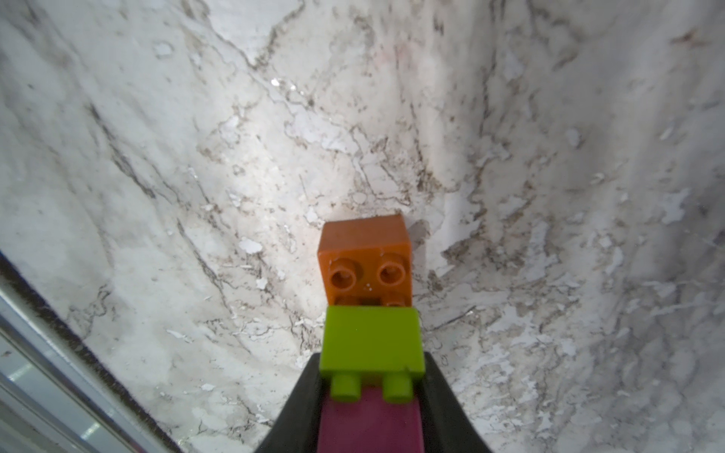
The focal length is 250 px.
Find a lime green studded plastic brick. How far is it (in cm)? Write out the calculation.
Position in the image: (371, 342)
Edge pixels: (321, 353), (423, 355)
Apparent size = √((423 - 321)² + (355 - 353)²) = 102 px
Real size ≈ 3.1 cm
Depth = focal length × real size / apparent size = 250 × 3.1 / 102 = 7.6 cm
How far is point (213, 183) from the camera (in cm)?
9.2
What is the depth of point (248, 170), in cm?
9.0
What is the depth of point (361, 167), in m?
0.091
